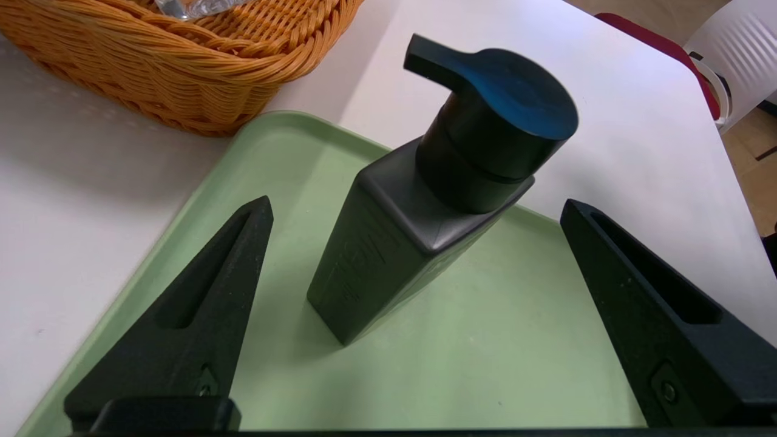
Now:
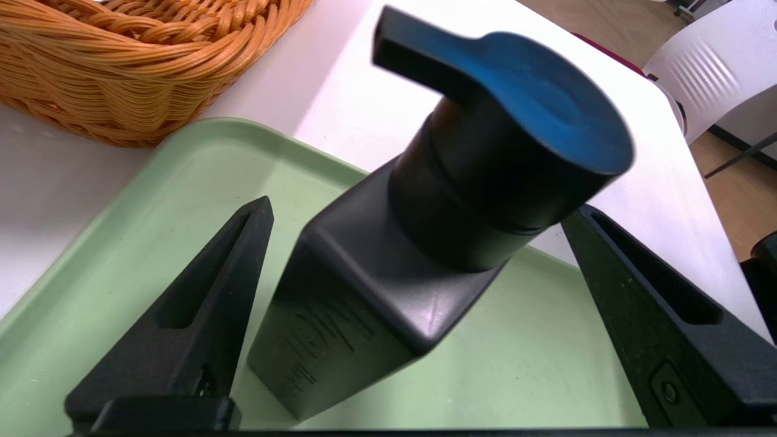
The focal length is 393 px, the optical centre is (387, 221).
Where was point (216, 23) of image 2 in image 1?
[288, 39]
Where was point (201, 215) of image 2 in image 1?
[268, 189]
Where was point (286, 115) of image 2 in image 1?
[331, 105]
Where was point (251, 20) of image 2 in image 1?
[312, 35]
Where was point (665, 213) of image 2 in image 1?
[682, 190]
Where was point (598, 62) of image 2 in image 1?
[623, 46]
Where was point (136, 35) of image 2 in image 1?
[235, 52]
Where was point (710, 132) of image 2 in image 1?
[762, 109]
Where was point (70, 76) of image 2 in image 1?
[182, 83]
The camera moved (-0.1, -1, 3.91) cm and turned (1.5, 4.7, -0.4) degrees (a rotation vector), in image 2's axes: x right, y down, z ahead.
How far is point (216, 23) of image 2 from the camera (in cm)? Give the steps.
Same point in image 1: (288, 39)
Lens distortion: small
With the camera's turn undone = (288, 39) rotated by (-1.5, -4.7, 0.4) degrees = (256, 46)
Disparity in x = 256 - 216 = 40 px
Pixels from centre = 256 - 387 = -131 px
Depth = (focal length × move right - pixels from centre × move ahead) / disparity = (393 × (-0.1) - (-131) × 3.91) / 40 = (-39.3 - (-512.21)) / 40 = 472.91 / 40 = 11.8 cm
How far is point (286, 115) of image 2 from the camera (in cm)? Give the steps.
Same point in image 1: (331, 105)
Lens distortion: small
With the camera's turn undone = (331, 105) rotated by (-1.5, -4.7, 0.4) degrees = (299, 114)
Disparity in x = 299 - 286 = 13 px
Pixels from centre = 299 - 387 = -88 px
Depth = (focal length × move right - pixels from centre × move ahead) / disparity = (393 × (-0.1) - (-88) × 3.91) / 13 = (-39.3 - (-344.08)) / 13 = 304.78 / 13 = 23.4 cm
